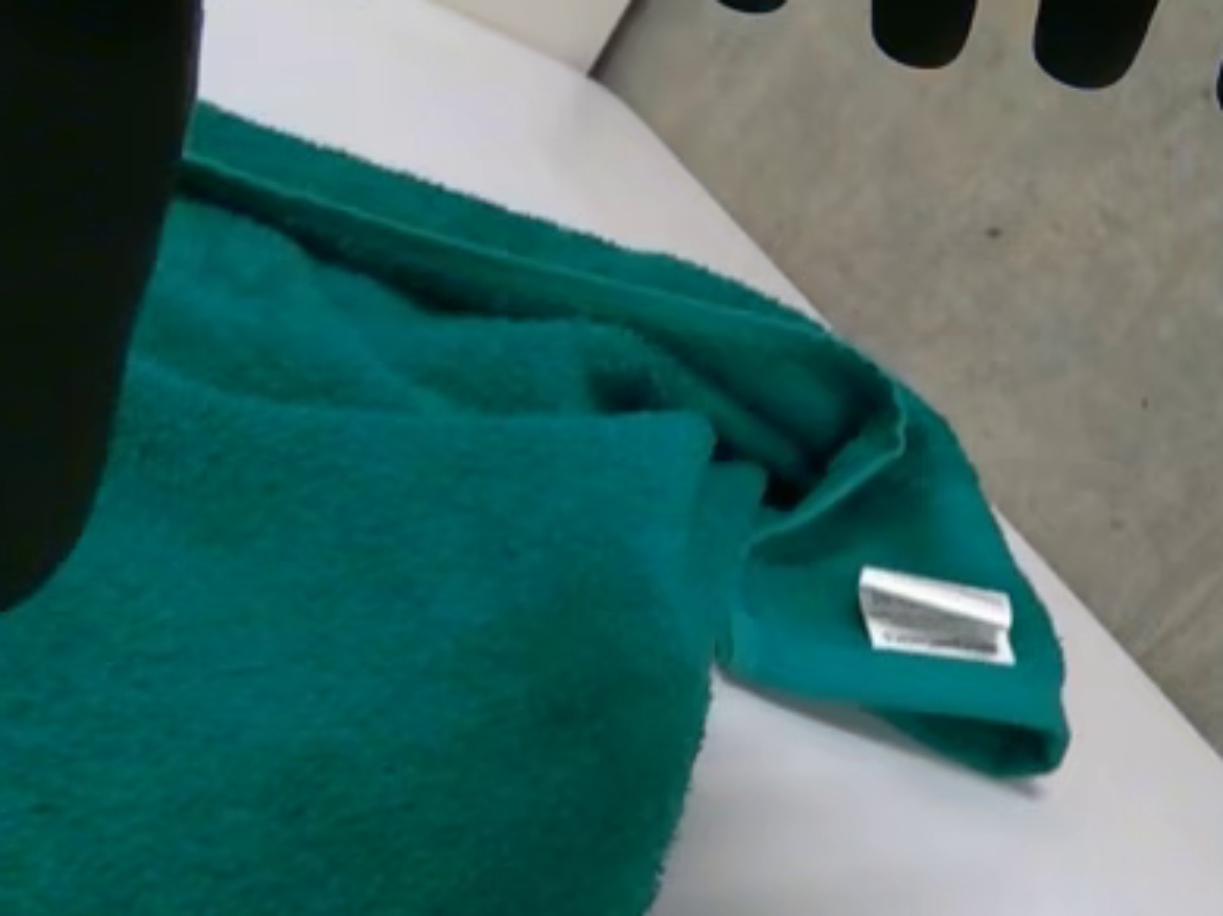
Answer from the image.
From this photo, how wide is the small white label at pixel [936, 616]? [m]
about 0.022 m

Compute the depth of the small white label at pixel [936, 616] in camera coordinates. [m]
about 0.362 m

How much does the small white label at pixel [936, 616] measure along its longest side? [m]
about 0.044 m

